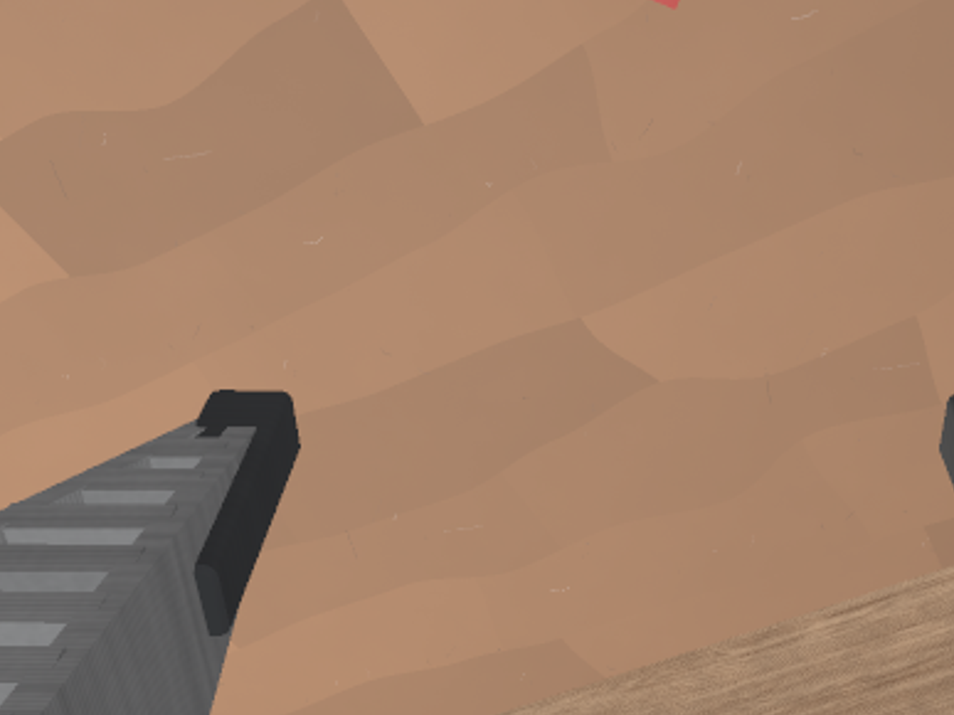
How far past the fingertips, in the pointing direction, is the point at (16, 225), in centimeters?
About 30.1 centimeters.
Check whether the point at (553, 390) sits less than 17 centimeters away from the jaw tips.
No.
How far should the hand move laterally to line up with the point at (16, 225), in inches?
Left: 9.5 inches.
